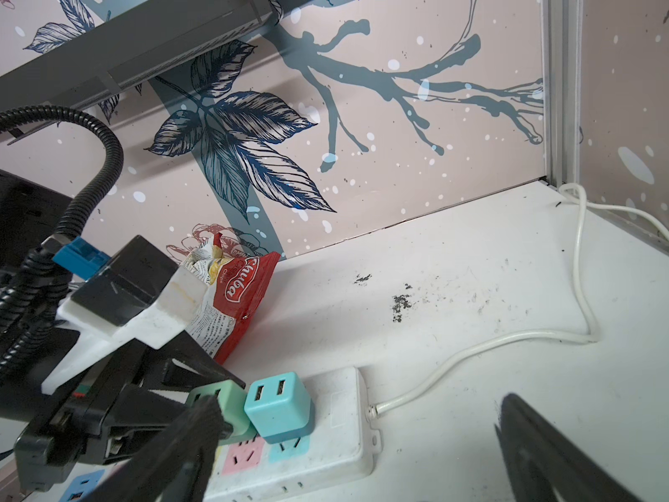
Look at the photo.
(1) The plug near x=279, y=405 sideways from the fingers: how far? Give it in cm. Leave out the unit. Use signs: + is right.
Solution: -6
(2) Based on the wrist camera, what up or down move of the end effector aligns it with the white power strip? Give it in cm. Leave out the unit. Count down as positive.
Solution: 16
(3) what's the side-to-side gap from the fingers to the white power strip
Give it in cm. Leave out the unit. Positive means right.
Solution: -8
(4) What's the approach distance from the fingertips to the white power strip? Give it in cm. Leave out the unit.
Solution: 6
